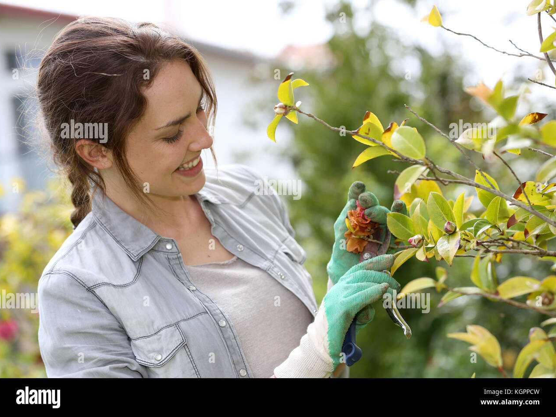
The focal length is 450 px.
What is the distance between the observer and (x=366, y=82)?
2.57 meters

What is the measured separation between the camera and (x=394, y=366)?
254 centimetres

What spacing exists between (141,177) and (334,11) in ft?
6.75

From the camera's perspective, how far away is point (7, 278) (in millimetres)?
2630

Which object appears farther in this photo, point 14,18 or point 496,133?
point 14,18

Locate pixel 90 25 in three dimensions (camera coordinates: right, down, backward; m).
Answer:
(-0.47, -0.46, -1.13)

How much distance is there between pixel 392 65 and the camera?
2700 millimetres

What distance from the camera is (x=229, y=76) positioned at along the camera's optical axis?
22.3 ft

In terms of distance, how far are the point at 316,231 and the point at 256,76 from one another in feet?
6.02

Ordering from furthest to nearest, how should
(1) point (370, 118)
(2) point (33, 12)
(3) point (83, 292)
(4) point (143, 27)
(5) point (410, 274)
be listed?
(2) point (33, 12) → (5) point (410, 274) → (4) point (143, 27) → (3) point (83, 292) → (1) point (370, 118)

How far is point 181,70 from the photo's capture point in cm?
112

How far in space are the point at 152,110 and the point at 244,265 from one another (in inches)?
19.6

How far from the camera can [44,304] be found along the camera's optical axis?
39.4 inches

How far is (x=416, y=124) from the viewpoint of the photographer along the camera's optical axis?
236 centimetres

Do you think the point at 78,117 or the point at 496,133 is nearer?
the point at 496,133

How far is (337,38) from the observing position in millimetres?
2660

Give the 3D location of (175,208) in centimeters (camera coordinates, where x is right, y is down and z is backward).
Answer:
(-30, 0, -130)

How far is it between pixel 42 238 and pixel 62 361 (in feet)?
6.69

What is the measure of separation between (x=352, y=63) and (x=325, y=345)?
6.80 ft

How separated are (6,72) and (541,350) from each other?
258 inches

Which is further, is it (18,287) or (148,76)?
(18,287)

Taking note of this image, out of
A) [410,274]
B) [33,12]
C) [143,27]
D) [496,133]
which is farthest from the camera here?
[33,12]

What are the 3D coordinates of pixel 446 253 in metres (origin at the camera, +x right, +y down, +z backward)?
(0.24, 0.06, -0.65)
